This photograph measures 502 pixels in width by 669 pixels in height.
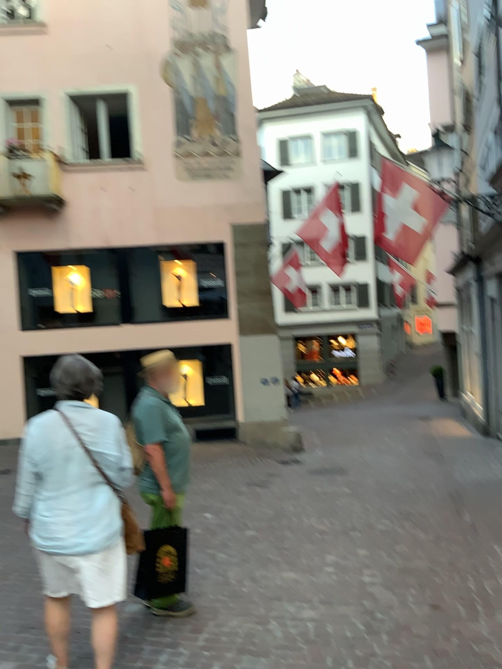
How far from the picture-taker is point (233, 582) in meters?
4.28

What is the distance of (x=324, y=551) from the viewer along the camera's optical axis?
16.1ft

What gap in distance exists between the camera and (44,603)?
2809 mm

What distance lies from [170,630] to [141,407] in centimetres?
139

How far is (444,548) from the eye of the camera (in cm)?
489

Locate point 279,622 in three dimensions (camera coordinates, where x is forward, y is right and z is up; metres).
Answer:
(3.58, 0.19, -1.89)

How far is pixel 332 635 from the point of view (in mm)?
3391

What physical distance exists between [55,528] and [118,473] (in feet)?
1.19

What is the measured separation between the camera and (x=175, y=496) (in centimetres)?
370

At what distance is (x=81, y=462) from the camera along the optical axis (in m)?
2.59

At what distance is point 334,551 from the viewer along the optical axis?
4918mm

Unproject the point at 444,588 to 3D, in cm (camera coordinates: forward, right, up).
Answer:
(411, 143, -192)

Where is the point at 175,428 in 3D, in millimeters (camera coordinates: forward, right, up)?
(3764, -504, -684)

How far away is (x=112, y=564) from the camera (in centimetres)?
266
